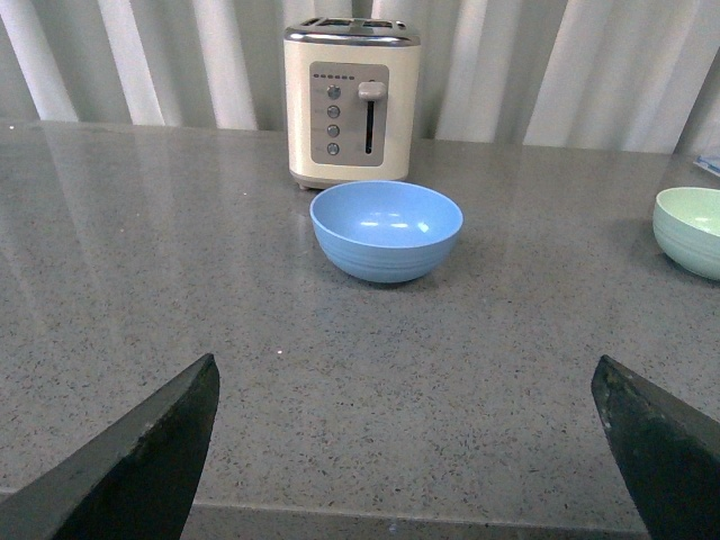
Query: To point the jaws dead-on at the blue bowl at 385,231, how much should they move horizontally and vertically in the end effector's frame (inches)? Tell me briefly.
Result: You'd move 0.7 inches to the right and 4.5 inches down.
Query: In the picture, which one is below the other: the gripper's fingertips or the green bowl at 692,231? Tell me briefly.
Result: In the picture, the gripper's fingertips are below the green bowl at 692,231.
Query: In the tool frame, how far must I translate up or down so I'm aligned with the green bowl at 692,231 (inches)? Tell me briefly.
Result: It's 3.5 inches down in the gripper's frame.
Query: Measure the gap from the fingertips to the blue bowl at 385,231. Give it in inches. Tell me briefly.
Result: Around 13.9 inches to the blue bowl at 385,231.
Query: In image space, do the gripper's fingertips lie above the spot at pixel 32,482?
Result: Yes.
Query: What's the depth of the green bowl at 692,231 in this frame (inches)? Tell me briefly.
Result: 15.3 inches, roughly.
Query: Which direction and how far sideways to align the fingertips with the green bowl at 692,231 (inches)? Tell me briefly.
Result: Something like 11.1 inches to the right.
